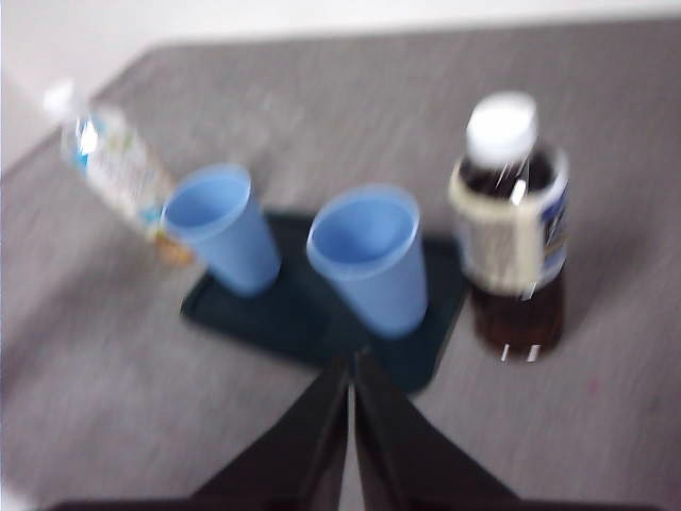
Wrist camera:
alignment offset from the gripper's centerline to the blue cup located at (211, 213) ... 13.1 centimetres left, then 5.7 centimetres down
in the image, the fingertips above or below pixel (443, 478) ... above
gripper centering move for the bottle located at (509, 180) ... 8.1 centimetres right, then 1.9 centimetres up
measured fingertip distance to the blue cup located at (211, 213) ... 36.3 centimetres
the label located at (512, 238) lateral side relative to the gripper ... right
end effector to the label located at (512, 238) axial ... 13.5 centimetres
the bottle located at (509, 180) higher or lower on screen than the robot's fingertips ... higher
